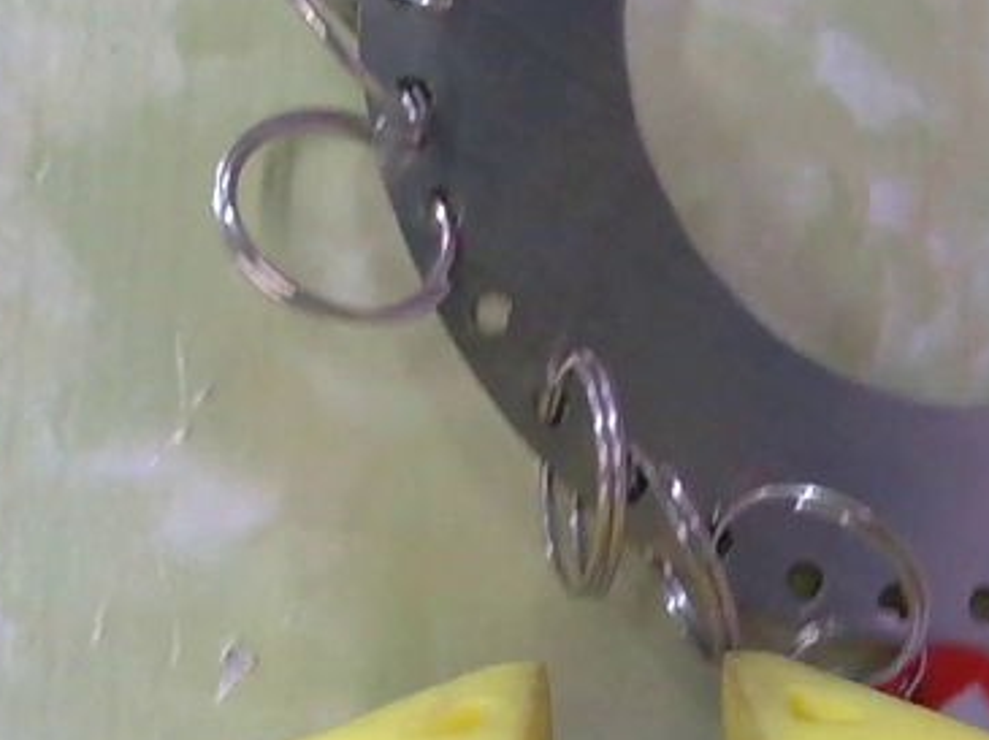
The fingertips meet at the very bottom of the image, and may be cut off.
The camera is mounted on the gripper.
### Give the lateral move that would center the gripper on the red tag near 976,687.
Right 0.038m.

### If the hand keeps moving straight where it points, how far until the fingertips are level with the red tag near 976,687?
0.019m.

